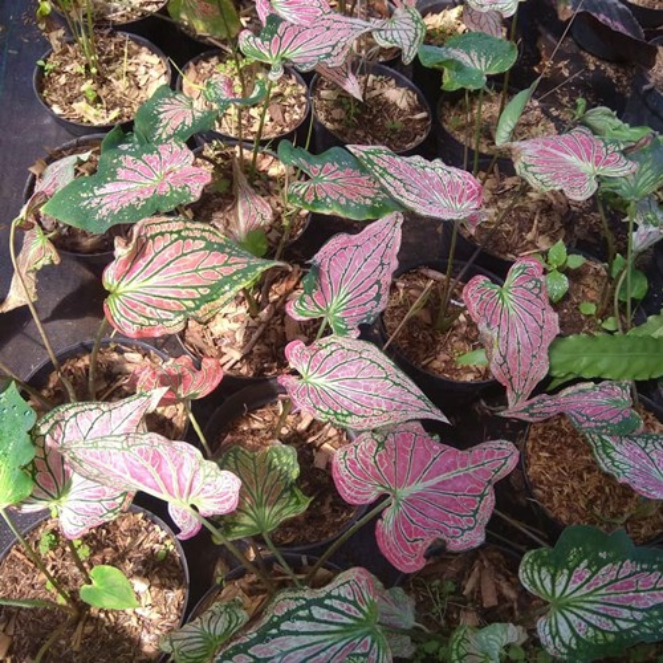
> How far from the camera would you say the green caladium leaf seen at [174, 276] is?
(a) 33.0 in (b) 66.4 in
a
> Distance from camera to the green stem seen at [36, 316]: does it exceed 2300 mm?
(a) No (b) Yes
a
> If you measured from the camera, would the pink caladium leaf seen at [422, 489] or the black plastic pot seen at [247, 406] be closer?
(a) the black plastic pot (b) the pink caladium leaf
b
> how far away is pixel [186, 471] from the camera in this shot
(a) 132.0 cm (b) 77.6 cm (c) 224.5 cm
b
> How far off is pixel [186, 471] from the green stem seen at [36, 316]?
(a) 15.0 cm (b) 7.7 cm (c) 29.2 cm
c
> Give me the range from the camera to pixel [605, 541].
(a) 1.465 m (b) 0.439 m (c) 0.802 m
c
